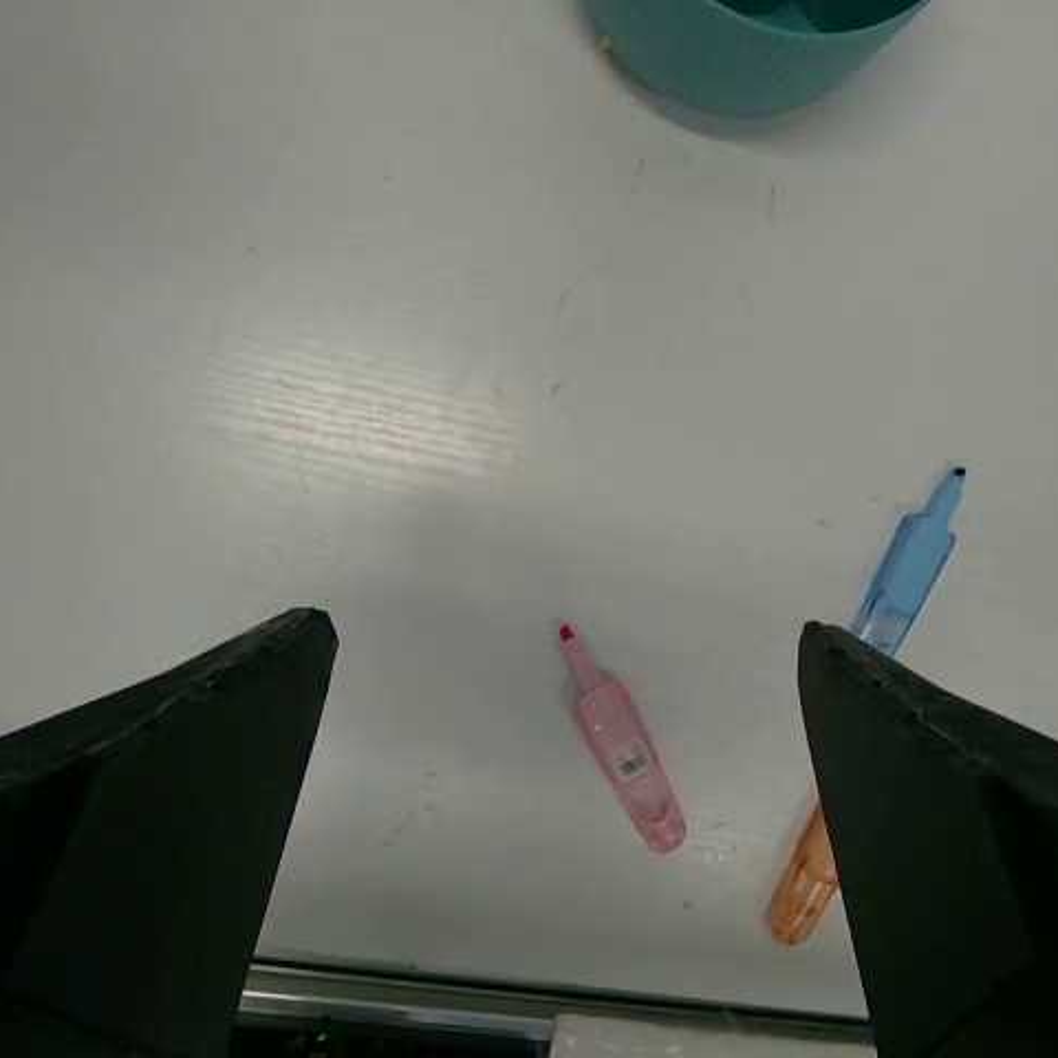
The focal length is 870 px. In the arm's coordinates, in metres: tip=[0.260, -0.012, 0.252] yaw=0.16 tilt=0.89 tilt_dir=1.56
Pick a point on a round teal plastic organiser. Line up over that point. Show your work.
Round teal plastic organiser: at (730, 56)
Going straight down, the gripper lands at: (478, 566)
Offset right in the image ≈ 0.088 m
Offset up in the image ≈ 0.196 m
Image right, in the arm's axes = (cos(yaw), sin(yaw)) = (cos(0.16), sin(0.16)) = (0.987, 0.159)
Image up, in the arm's axes = (-sin(yaw), cos(yaw)) = (-0.159, 0.987)
Move = offset right × image right + offset up × image up = 0.088 × (0.987, 0.159) + 0.196 × (-0.159, 0.987) = (0.056, 0.207) m
Goal = tip + move = (0.260, -0.012) + (0.056, 0.207) = (0.316, 0.195) m
Distance to move = √(0.056² + 0.207²) = 0.214 m
Lined up already (within 0.02 m)? 0.214 ≥ 0.02, so no
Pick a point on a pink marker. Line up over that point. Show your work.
Pink marker: at (607, 717)
Going straight down, the gripper lands at: (478, 566)
Offset right in the image ≈ 0.057 m
Offset up in the image ≈ -0.068 m
Image right, in the arm's axes = (cos(yaw), sin(yaw)) = (cos(0.16), sin(0.16)) = (0.987, 0.159)
Image up, in the arm's axes = (-sin(yaw), cos(yaw)) = (-0.159, 0.987)
Move = offset right × image right + offset up × image up = 0.057 × (0.987, 0.159) + (-0.068) × (-0.159, 0.987) = (0.067, -0.058) m
Goal = tip + move = (0.260, -0.012) + (0.067, -0.058) = (0.327, -0.070) m
Distance to move = √(0.067² + (-0.058)²) = 0.089 m
Lined up already (within 0.02 m)? 0.089 ≥ 0.02, so no
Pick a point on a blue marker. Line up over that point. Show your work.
Blue marker: at (920, 549)
Going straight down, the gripper lands at: (478, 566)
Offset right in the image ≈ 0.209 m
Offset up in the image ≈ 0.008 m
Image right, in the arm's axes = (cos(yaw), sin(yaw)) = (cos(0.16), sin(0.16)) = (0.987, 0.159)
Image up, in the arm's axes = (-sin(yaw), cos(yaw)) = (-0.159, 0.987)
Move = offset right × image right + offset up × image up = 0.209 × (0.987, 0.159) + 0.008 × (-0.159, 0.987) = (0.205, 0.041) m
Goal = tip + move = (0.260, -0.012) + (0.205, 0.041) = (0.465, 0.029) m
Distance to move = √(0.205² + 0.041²) = 0.209 m
Lined up already (within 0.02 m)? 0.209 ≥ 0.02, so no
